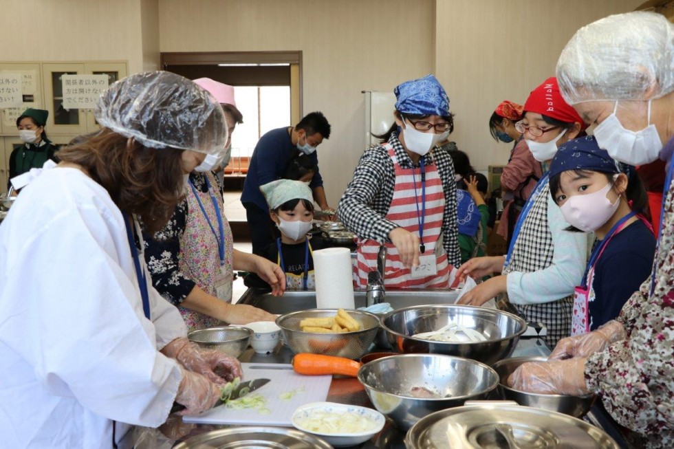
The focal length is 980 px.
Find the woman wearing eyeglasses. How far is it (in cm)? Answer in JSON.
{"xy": [538, 230], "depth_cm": 274.8}
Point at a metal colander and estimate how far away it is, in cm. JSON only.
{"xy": [329, 340], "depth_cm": 228.8}
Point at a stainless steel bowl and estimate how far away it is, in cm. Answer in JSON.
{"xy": [461, 315], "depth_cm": 248.8}
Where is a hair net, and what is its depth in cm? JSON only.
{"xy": [163, 113], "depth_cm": 195.3}
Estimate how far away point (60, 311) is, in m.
1.781
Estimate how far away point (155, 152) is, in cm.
197.7
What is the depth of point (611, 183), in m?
2.453
